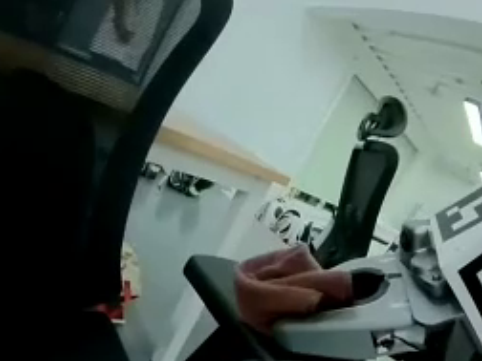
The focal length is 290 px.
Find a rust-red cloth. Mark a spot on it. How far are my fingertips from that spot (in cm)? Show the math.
Where the fingertips would meet: at (283, 357), depth ≈ 11.0 cm
Rust-red cloth: at (285, 281), depth ≈ 19.8 cm
Ahead = object depth − fingertip depth = 19.8 − 11.0 = 8.8 cm
Right of the fingertips ≈ 0.7 cm
Down from the fingertips ≈ -1.4 cm
Distance = √(ahead² + right² + down²) = √(8.8² + 0.7² + (-1.4)²) = 8.9 cm
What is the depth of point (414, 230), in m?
0.193
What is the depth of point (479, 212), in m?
0.147
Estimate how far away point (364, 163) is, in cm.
112.9
